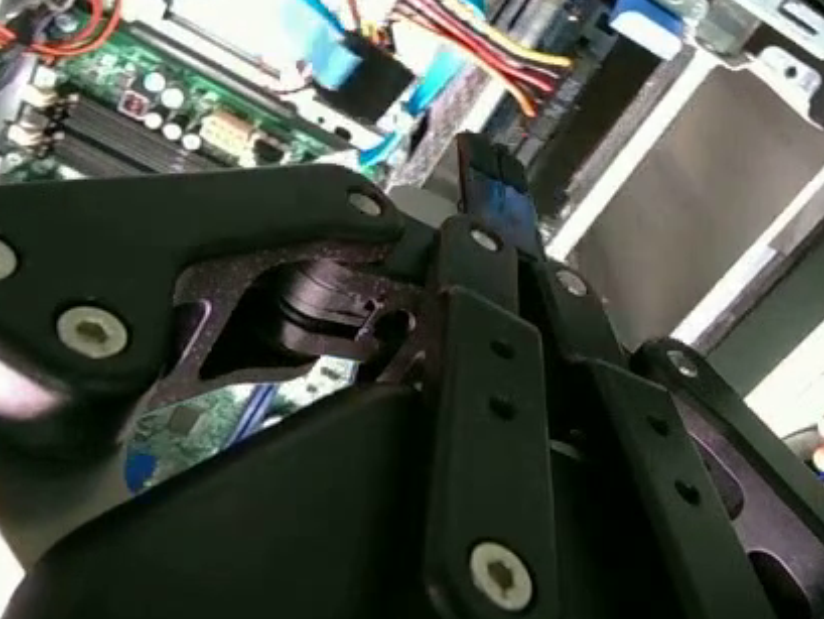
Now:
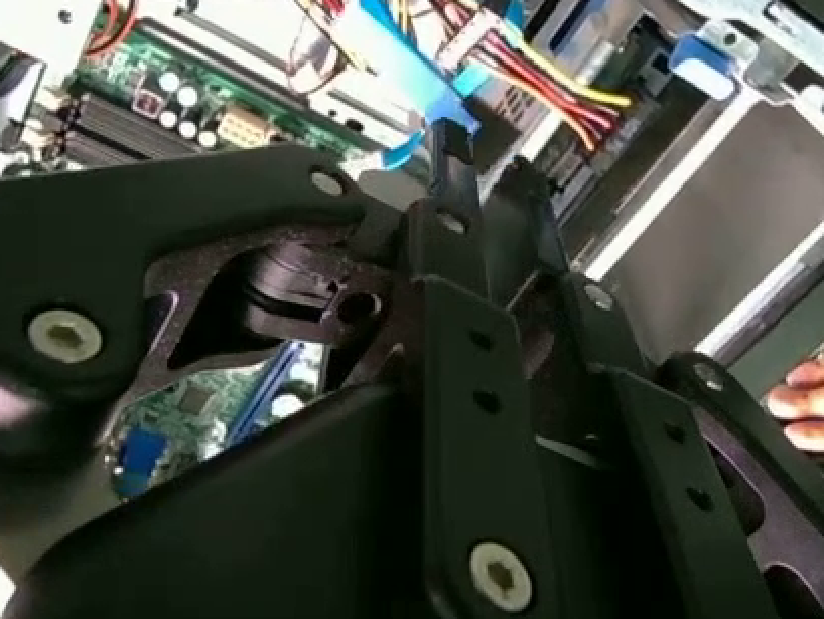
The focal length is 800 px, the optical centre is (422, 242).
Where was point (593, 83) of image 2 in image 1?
[534, 46]
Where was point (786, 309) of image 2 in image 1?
[757, 301]
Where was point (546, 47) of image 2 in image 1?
[504, 24]
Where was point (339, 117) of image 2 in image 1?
[327, 125]
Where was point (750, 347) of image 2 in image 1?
[719, 345]
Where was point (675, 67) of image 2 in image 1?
[618, 24]
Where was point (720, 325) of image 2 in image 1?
[692, 313]
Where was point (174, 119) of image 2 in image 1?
[158, 121]
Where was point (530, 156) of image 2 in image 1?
[475, 129]
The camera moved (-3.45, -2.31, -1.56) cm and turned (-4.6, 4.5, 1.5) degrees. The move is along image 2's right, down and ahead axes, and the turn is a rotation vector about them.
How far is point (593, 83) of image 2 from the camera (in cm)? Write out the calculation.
Same point in image 1: (534, 46)
Lens distortion: small
Corrected for the turn = (534, 46) rotated by (4.6, -4.5, -1.5) degrees = (466, -24)
Shift in x = 466 − 593 = -127 px
Pixels from centre = 466 − 422 = 44 px
Depth = (focal length × move right − pixels from centre × move ahead) ÷ shift = (800 × (-3.45) − 44 × (-1.56)) ÷ (-127) = (-2760 − (-68.64)) ÷ (-127) = -2691.36 ÷ (-127) = 21.2 cm
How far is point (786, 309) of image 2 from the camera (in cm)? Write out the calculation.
Same point in image 1: (757, 301)
Lens distortion: small
Corrected for the turn = (757, 301) rotated by (4.6, -4.5, -1.5) degrees = (685, 228)
Shift in x = 685 − 786 = -101 px
Pixels from centre = 685 − 422 = 263 px
Depth = (focal length × move right − pixels from centre × move ahead) ÷ shift = (800 × (-3.45) − 263 × (-1.56)) ÷ (-101) = (-2760 − (-410.28)) ÷ (-101) = -2349.72 ÷ (-101) = 23.3 cm
